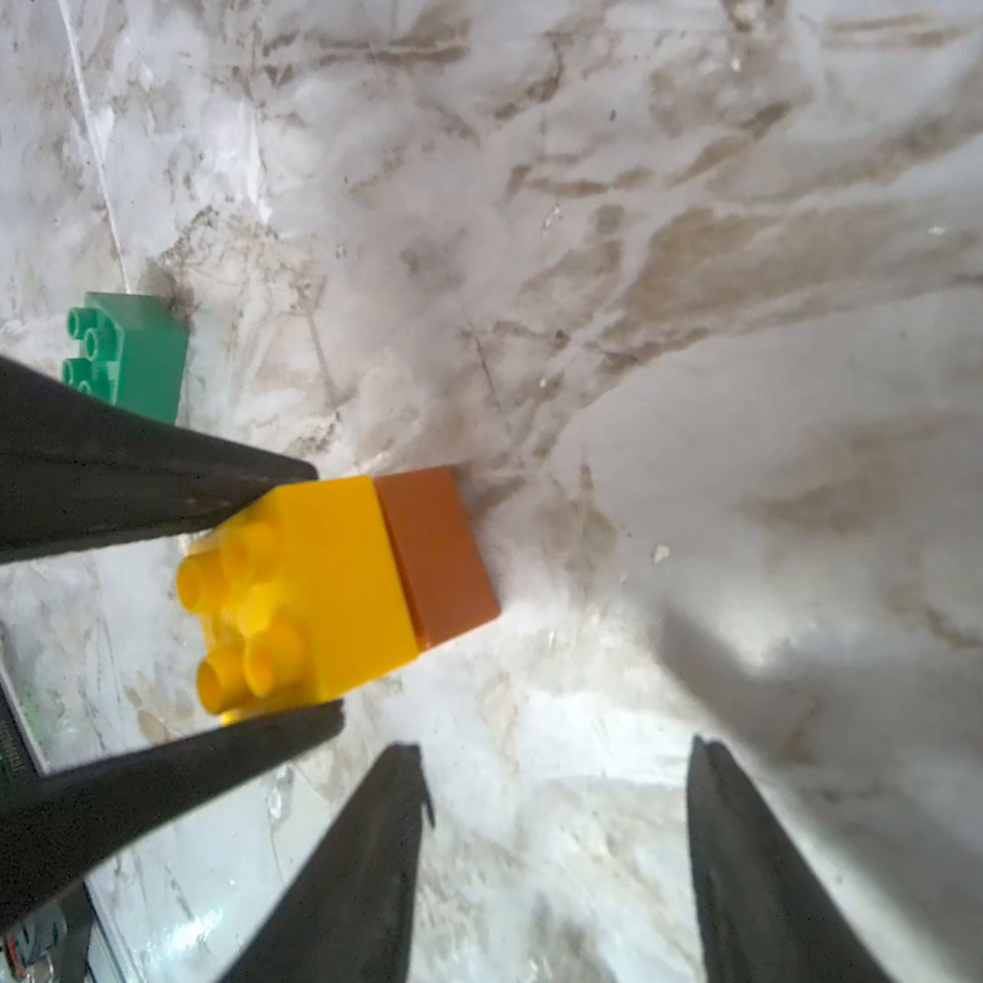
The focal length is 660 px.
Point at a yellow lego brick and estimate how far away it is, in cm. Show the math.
Pixel: (290, 582)
Edges: (263, 497), (316, 702)
Size in the image = sqrt((316 - 263)^2 + (702 - 497)^2) = 212 px
True size: about 3.2 cm
Distance = focal length * true size / size in the image = 660 * 3.2 / 212 = 10.0 cm
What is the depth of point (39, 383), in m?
0.086
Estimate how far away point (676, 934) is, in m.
0.113
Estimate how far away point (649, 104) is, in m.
0.110
